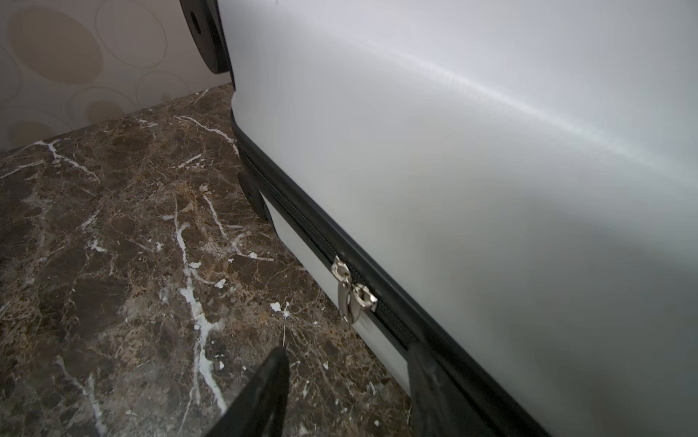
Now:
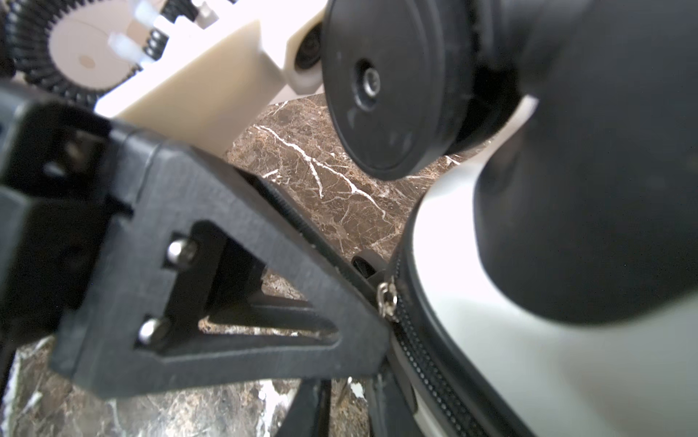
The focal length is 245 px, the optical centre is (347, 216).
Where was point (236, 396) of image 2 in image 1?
[175, 332]
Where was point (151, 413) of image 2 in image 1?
[98, 360]
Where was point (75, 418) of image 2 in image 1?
[25, 380]
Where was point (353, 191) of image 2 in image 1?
hidden
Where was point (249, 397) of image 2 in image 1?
[186, 331]
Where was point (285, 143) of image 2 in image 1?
[207, 129]
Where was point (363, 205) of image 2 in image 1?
hidden
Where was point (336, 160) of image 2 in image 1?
hidden
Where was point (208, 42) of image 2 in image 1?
moved
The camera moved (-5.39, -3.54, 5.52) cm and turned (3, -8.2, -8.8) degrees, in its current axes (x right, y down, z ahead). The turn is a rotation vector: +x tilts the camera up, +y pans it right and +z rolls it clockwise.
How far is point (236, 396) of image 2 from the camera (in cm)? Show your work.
Match in image 1: (175, 332)
Lens distortion: small, but non-square pixels can throw off triangulation
Estimated depth ≈ 17.4 cm
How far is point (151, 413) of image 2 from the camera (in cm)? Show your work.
Match in image 1: (98, 360)
Lens distortion: small, but non-square pixels can throw off triangulation
Estimated depth ≈ 16.8 cm
